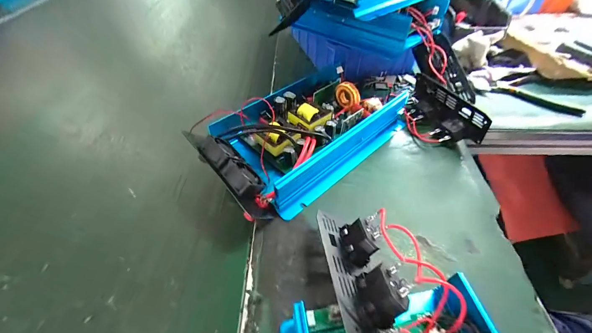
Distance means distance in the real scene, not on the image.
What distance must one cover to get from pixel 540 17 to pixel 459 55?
0.288 metres

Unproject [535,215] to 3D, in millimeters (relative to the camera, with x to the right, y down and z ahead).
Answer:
(816, 168, 903)

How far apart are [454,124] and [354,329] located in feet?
1.048

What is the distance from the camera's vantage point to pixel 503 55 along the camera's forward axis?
1.778ft

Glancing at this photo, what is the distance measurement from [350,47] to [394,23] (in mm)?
76

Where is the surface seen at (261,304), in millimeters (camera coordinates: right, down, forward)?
(-32, 129, 248)

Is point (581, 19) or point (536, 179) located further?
point (536, 179)

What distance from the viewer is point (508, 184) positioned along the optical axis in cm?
89.3

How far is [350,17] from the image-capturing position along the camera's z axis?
0.415 m

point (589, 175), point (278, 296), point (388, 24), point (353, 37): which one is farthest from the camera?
point (589, 175)

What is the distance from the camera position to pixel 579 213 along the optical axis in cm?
84.2

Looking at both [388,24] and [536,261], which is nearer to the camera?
[388,24]

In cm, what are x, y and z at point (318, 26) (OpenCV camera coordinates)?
(3.9, -24.5, 46.4)

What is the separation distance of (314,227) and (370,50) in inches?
12.45

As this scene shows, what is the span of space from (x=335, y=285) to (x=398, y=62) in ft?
1.382

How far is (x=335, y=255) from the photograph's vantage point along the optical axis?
248 millimetres

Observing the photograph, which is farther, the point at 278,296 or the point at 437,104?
the point at 437,104

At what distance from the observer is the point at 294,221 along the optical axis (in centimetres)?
31.0

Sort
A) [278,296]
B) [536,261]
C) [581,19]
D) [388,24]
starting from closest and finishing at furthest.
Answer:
[278,296]
[388,24]
[581,19]
[536,261]

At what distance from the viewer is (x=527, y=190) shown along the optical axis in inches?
34.76

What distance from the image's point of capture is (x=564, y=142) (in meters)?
0.428

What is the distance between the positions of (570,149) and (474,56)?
226 millimetres

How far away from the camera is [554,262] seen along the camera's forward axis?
91.5 cm
